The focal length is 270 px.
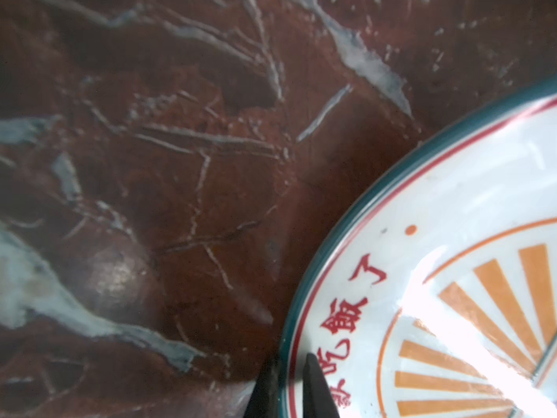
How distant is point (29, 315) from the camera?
0.246 feet

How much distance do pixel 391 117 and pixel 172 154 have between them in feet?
0.220

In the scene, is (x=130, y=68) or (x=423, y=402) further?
(x=423, y=402)

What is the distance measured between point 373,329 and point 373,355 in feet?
0.035

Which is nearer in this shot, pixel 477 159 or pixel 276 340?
pixel 477 159

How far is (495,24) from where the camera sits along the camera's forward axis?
8.5 cm

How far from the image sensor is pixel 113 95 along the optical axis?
0.067 metres

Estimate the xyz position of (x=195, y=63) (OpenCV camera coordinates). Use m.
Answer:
(-0.021, -0.035, 0.070)

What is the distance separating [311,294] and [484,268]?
0.058 metres

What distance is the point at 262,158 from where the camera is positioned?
0.079 m

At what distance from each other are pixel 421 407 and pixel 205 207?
0.111m

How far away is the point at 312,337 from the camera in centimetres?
8.9

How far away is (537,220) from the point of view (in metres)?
0.078

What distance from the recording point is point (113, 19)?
0.064m

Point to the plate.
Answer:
(486, 225)

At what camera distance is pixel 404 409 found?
0.333 feet

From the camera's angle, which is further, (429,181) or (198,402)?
(198,402)

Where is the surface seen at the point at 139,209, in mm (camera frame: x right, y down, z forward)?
(-38, 0, 75)
